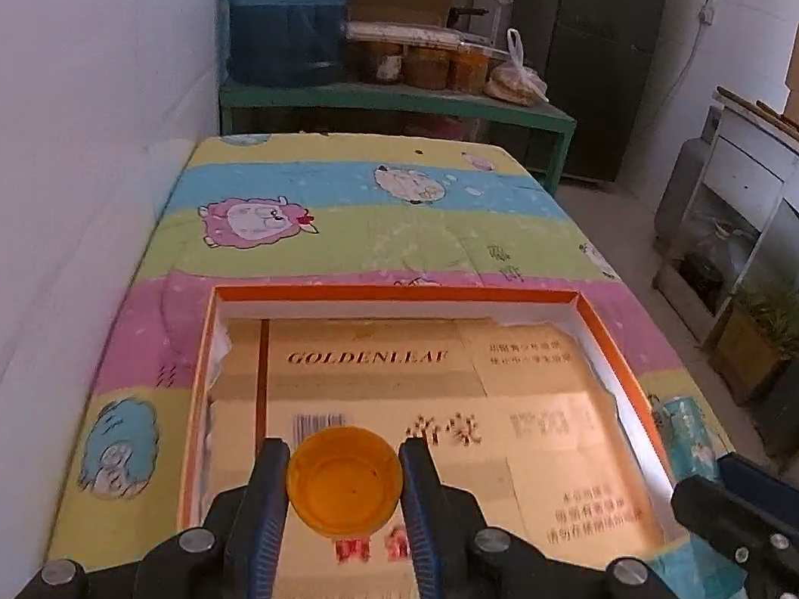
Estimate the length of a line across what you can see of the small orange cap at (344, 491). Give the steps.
True size ≈ 2.9 cm
Edge pixels: (344, 426), (344, 538)
Apparent size = 538 − 426 = 112 px
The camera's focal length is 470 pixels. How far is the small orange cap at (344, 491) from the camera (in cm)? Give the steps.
Distance from the camera = focal length × true size / apparent size = 470 × 2.9 / 112 = 12.2 cm
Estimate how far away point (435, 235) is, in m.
0.469
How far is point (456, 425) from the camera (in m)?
0.286
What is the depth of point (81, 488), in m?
0.233
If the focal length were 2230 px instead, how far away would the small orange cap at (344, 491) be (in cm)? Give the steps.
Distance from the camera = focal length × true size / apparent size = 2230 × 2.9 / 112 = 57.7 cm
